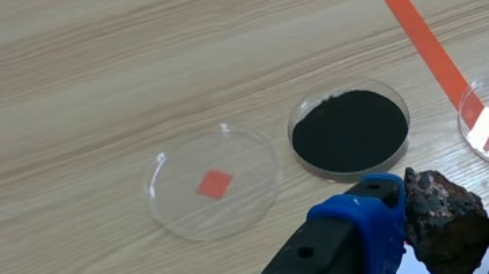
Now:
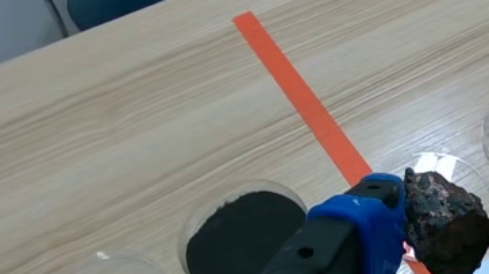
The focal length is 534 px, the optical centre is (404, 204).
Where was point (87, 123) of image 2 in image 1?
[207, 16]
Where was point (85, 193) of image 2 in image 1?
[204, 75]
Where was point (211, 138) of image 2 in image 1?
[320, 40]
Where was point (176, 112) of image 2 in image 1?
[288, 15]
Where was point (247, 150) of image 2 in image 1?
[353, 54]
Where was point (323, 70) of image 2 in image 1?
out of view
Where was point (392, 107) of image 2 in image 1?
out of view
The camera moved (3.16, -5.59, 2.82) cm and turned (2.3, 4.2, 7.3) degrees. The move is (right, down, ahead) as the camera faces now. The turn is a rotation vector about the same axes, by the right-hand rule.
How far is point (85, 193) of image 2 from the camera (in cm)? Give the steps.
Same point in image 1: (204, 75)
Lens distortion: small
Without the rotation = (204, 75) rotated by (-2.3, -4.2, -7.3) degrees = (146, 123)
Parallax in y = 123 - 193 = -70 px
Pixels from centre = 123 - 204 = -81 px
Depth = (focal length × move down - pixels from centre × move ahead) / parallax = (534 × (-5.59) - (-81) × 2.82) / (-70) = (-2985.06 - (-228.42)) / (-70) = -2756.64 / (-70) = 39.4 cm
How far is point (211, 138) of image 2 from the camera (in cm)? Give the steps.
Same point in image 1: (320, 40)
Lens distortion: small
Without the rotation = (320, 40) rotated by (-2.3, -4.2, -7.3) degrees = (262, 75)
Parallax in y = 75 - 138 = -63 px
Pixels from centre = 75 - 204 = -129 px
Depth = (focal length × move down - pixels from centre × move ahead) / parallax = (534 × (-5.59) - (-129) × 2.82) / (-63) = (-2985.06 - (-363.78)) / (-63) = -2621.28 / (-63) = 41.6 cm
